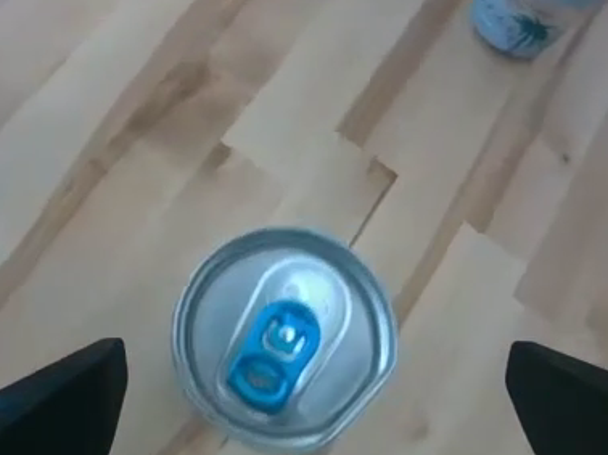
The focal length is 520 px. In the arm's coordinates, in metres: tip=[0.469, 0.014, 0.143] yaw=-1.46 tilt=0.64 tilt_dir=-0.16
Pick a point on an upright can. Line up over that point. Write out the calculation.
Upright can: at (283, 338)
Spot straight below the gripper: (311, 365)
Error right in the image ≈ -0.006 m
Error up in the image ≈ 0.007 m
Image right, in the arm's axes = (cos(yaw), sin(yaw)) = (cos(-1.46), sin(-1.46)) = (0.111, -0.994)
Image up, in the arm's axes = (-sin(yaw), cos(yaw)) = (0.994, 0.111)
Move = error right · image right + error up · image up = -0.006 · (0.111, -0.994) + 0.007 · (0.994, 0.111) = (0.006, 0.007) m
Target = tip + move = (0.469, 0.014) + (0.006, 0.007) = (0.475, 0.021) m
Length of the move = √(0.006² + 0.007²) = 0.009 m
Already lined up (within 0.02 m)? 0.009 < 0.02, so yes
